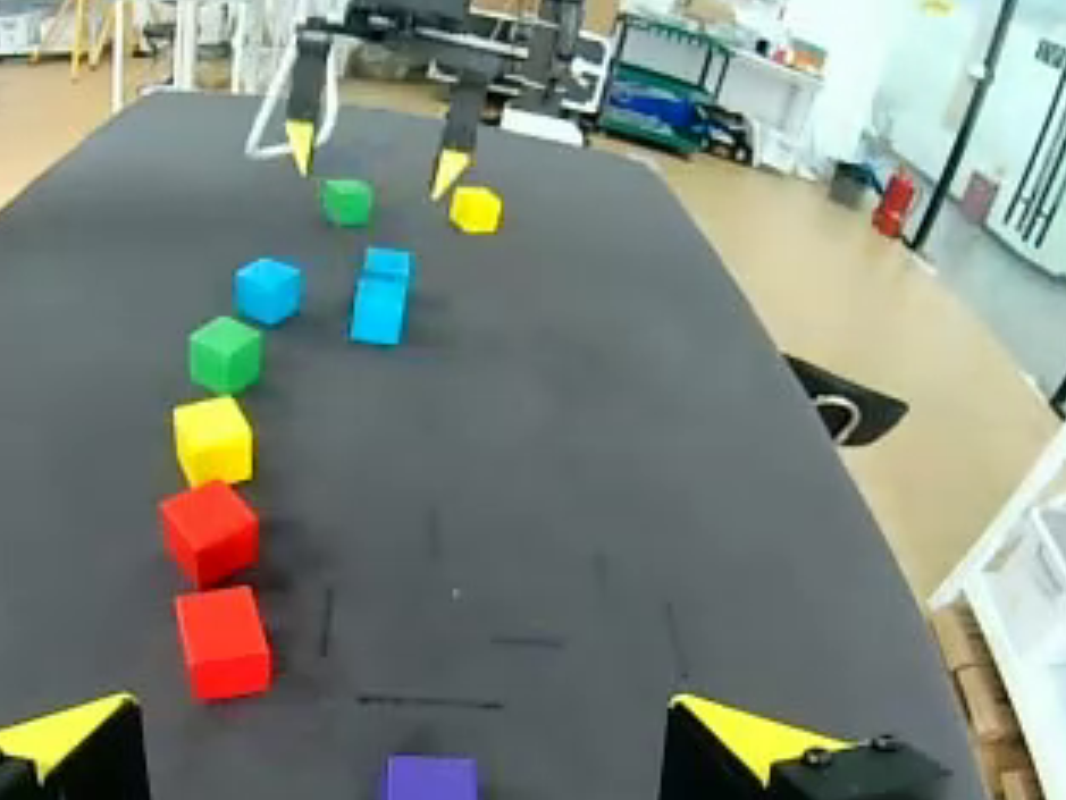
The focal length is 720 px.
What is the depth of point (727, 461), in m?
0.427
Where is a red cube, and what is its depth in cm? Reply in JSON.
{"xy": [209, 522], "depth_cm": 28.5}
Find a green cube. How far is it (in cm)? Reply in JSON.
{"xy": [223, 345], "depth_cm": 37.5}
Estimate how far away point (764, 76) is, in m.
4.093
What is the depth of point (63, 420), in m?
0.353
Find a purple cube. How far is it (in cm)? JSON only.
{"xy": [427, 794], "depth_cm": 21.5}
